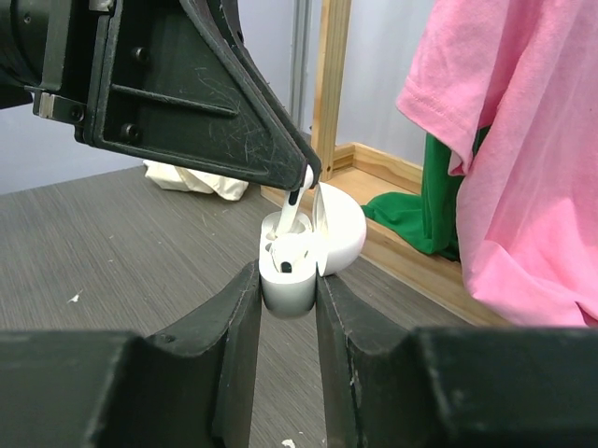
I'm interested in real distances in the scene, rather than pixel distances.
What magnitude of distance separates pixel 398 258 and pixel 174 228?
31.2 cm

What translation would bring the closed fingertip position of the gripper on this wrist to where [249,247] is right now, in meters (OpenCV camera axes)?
(-0.058, 0.009, 0.350)

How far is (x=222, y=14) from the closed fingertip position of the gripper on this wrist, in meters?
0.112

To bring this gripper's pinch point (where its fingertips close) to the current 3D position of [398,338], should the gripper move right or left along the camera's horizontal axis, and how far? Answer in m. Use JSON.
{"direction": "right", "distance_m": 0.023}

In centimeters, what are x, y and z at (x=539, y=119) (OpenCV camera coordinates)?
(20.5, -9.0, 30.3)

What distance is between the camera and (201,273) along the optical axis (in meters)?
0.449

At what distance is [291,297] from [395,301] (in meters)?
0.326

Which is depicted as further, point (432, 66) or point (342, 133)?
point (342, 133)

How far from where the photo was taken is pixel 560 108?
0.306 metres

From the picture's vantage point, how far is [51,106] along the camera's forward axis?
12.9 centimetres

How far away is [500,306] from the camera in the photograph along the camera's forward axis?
0.339m

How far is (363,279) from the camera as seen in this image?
456 mm

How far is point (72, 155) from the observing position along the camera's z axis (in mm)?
677

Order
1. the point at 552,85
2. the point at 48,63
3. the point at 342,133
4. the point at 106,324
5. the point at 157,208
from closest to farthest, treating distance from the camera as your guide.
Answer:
the point at 48,63 → the point at 552,85 → the point at 106,324 → the point at 157,208 → the point at 342,133

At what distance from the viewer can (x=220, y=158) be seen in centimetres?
14.0

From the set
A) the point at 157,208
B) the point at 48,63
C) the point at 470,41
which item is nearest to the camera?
the point at 48,63

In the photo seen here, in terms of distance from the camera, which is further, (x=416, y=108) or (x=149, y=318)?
(x=149, y=318)

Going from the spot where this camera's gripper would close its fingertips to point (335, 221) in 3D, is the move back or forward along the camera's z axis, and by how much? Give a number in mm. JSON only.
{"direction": "back", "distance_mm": 19}

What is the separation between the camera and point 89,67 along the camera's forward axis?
139mm

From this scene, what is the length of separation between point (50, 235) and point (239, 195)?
271 millimetres

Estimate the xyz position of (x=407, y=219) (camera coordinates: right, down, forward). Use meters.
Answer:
(0.173, -0.013, 0.559)

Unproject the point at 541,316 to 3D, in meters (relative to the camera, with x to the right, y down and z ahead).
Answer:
(0.224, 0.080, 0.328)

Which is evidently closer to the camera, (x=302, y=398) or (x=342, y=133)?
(x=302, y=398)

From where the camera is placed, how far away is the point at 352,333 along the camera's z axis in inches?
3.04

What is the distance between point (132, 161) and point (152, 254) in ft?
1.149

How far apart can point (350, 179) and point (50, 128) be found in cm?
54.1

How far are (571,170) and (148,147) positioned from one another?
401 mm
